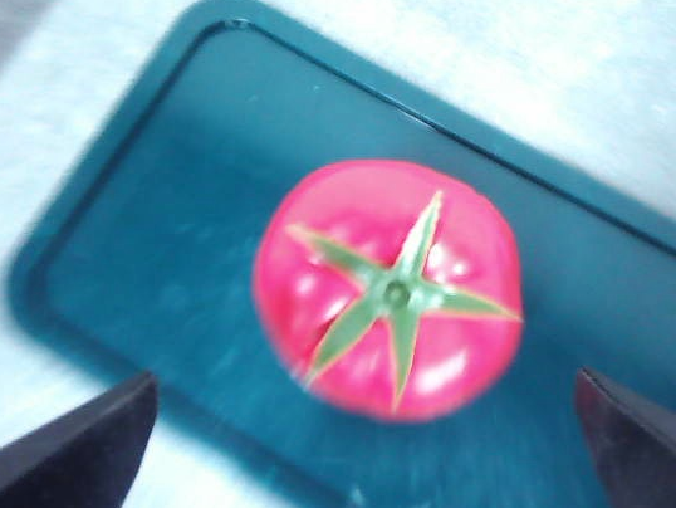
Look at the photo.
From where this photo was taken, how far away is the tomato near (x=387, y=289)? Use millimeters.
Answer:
146 millimeters
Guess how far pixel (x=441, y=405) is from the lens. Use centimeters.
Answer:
15 centimeters
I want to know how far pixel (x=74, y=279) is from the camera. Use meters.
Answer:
0.22 meters
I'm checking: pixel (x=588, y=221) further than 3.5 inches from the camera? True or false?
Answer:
true
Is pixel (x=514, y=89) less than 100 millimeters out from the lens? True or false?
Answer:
false
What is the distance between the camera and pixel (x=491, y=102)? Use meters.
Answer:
0.22 meters
